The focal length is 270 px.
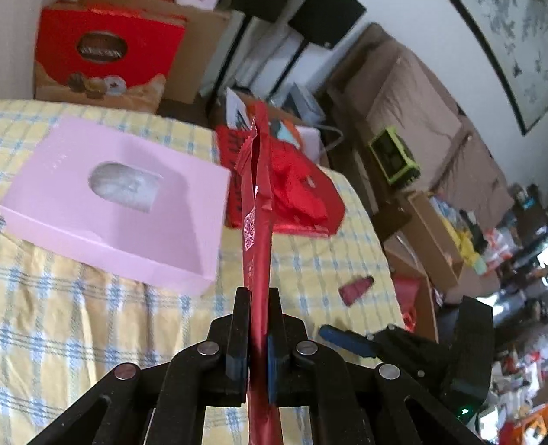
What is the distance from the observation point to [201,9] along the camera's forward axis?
44.5cm

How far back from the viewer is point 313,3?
0.633m

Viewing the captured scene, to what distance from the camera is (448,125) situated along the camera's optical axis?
0.949 metres

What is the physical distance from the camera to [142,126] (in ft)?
0.881

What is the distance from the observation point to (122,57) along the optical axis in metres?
0.398

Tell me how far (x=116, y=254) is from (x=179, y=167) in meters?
0.095

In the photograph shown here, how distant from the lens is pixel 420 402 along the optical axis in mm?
51

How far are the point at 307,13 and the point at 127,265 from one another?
0.891 meters

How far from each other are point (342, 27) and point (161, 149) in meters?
0.832

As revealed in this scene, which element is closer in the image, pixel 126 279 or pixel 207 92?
pixel 126 279

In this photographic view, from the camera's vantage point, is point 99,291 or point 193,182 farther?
point 193,182

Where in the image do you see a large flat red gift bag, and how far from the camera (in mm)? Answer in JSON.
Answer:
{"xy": [256, 226], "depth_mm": 103}

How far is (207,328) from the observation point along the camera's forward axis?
188 mm

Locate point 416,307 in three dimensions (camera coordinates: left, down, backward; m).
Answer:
(-0.365, 0.212, -0.587)

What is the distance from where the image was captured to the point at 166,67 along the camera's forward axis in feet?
1.491

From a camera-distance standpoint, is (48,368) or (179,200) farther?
(179,200)

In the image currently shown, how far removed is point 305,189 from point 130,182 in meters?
0.195

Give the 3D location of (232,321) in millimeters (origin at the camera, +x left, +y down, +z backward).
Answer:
(14, 34, -87)
